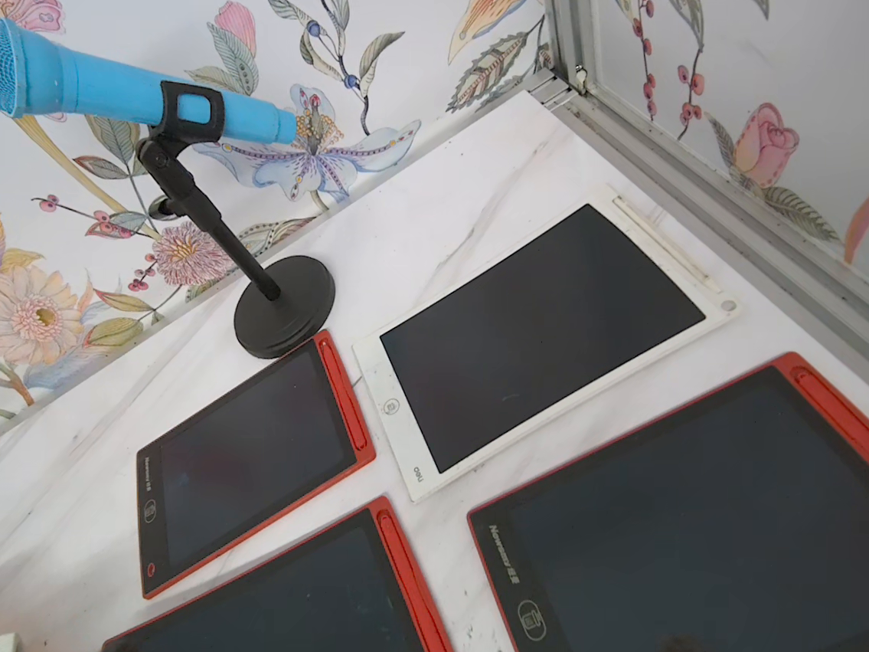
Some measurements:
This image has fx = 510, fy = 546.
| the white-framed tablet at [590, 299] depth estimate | 39 centimetres. |
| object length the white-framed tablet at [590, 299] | 26 centimetres. |
